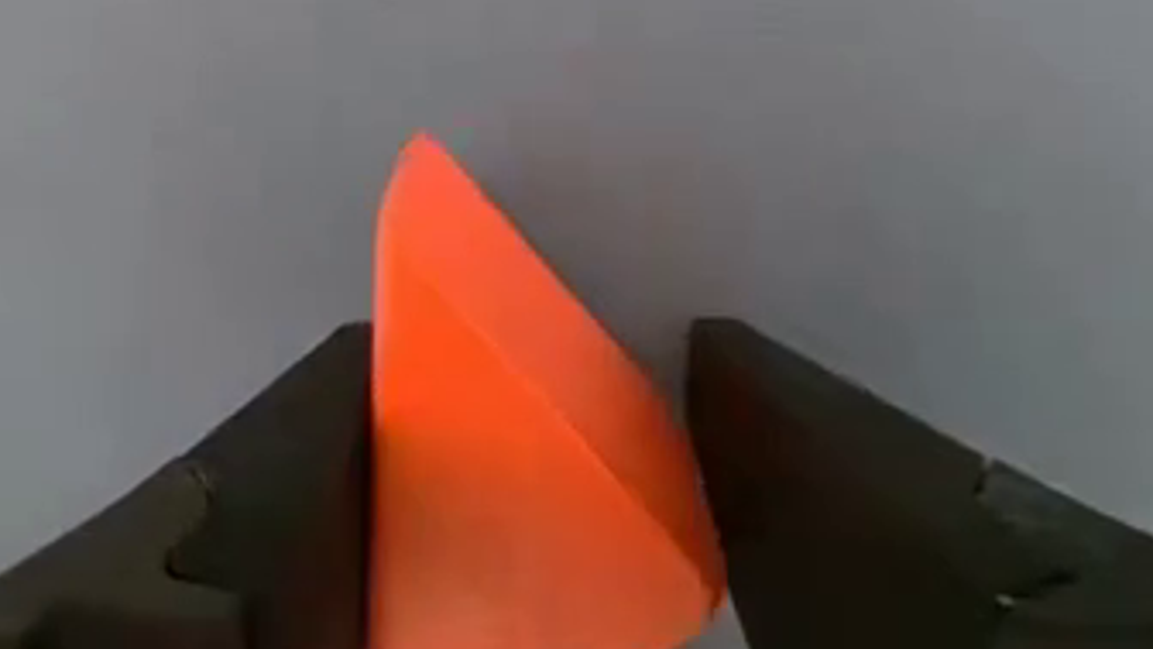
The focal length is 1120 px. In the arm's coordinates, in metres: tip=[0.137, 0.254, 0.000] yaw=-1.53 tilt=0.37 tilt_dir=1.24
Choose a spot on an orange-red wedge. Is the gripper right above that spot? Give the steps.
Orange-red wedge: at (499, 479)
Going straight down, the gripper lands at: (540, 365)
Offset right in the image ≈ 0.003 m
Offset up in the image ≈ 0.001 m
Image right, in the arm's axes = (cos(yaw), sin(yaw)) = (cos(-1.53), sin(-1.53)) = (0.041, -0.999)
Image up, in the arm's axes = (-sin(yaw), cos(yaw)) = (0.999, 0.041)
Move = offset right · image right + offset up · image up = 0.003 · (0.041, -0.999) + 0.001 · (0.999, 0.041) = (0.001, -0.003) m
Goal = tip + move = (0.137, 0.254) + (0.001, -0.003) = (0.138, 0.251) m
Length of the move = √(0.001² + (-0.003)²) = 0.003 m
Lined up (within 0.02 m)? 0.003 < 0.02, so yes
